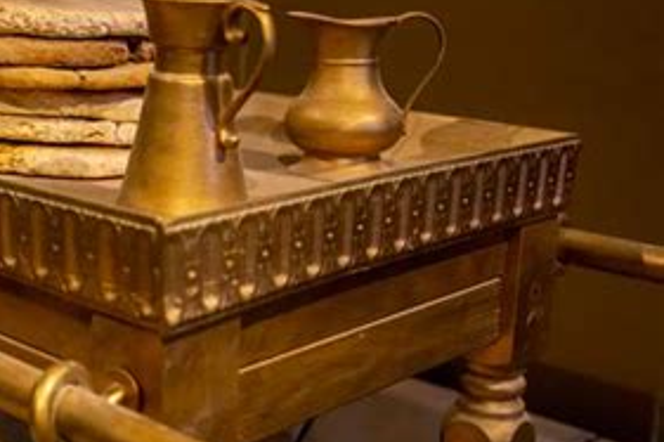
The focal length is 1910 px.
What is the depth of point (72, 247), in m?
1.722
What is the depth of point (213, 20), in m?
1.692
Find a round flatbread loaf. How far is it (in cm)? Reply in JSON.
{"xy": [46, 76], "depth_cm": 187.0}
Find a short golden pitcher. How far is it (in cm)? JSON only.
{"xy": [192, 105], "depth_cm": 170.6}
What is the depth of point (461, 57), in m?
2.682
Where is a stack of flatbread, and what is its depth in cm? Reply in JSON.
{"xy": [46, 79], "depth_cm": 187.0}
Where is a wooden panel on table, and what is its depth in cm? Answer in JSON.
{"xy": [365, 360], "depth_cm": 189.5}
